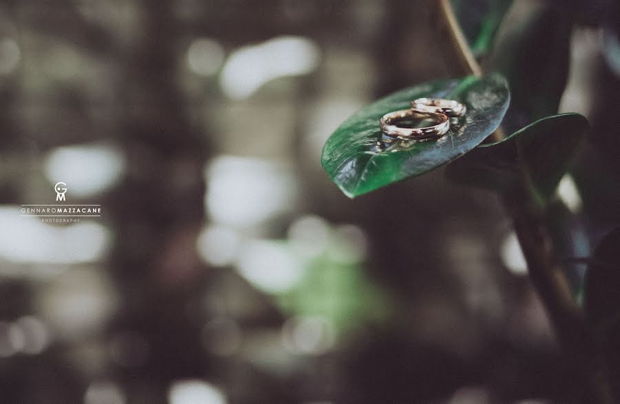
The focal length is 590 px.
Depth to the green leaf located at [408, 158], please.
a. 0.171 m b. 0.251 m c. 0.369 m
a. 0.171 m
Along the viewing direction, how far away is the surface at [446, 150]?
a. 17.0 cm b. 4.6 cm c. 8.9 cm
a. 17.0 cm
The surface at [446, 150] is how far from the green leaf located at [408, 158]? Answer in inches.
0.4 in
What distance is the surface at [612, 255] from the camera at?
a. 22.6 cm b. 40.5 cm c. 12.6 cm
a. 22.6 cm
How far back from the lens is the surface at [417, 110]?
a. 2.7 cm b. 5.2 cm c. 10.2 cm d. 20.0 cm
d. 20.0 cm
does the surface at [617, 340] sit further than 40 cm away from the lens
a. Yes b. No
b. No
